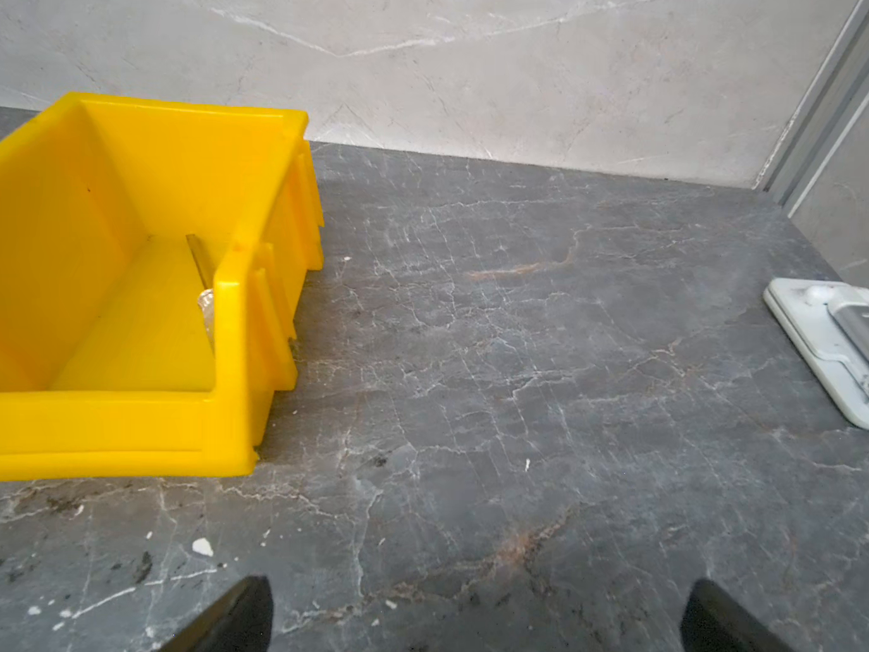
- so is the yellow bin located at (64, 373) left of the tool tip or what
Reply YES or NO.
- YES.
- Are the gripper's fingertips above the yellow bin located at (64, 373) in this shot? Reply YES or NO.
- NO.
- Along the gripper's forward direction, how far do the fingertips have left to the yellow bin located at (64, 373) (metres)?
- 0.112 m.
